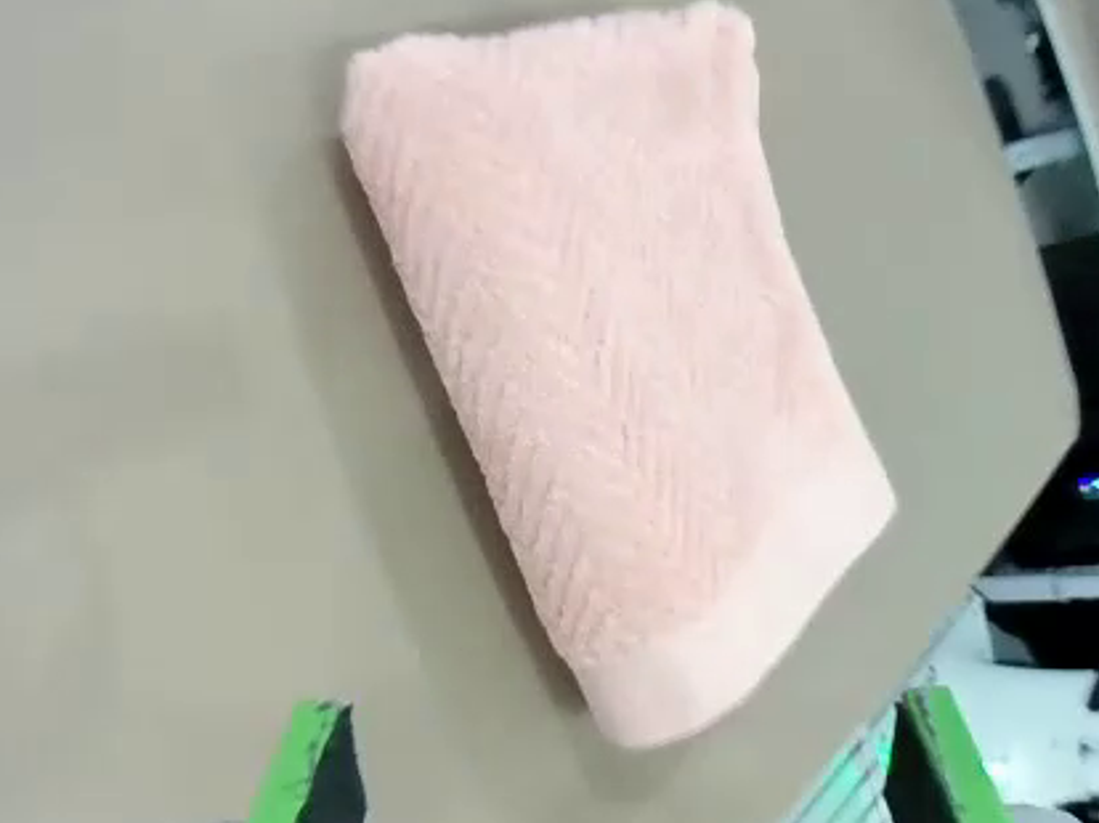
Operator: In the real world, how long is the towel in metres?
Robot: 0.260 metres
Operator: How far does the camera sit from the towel in metres?
Robot: 0.341 metres
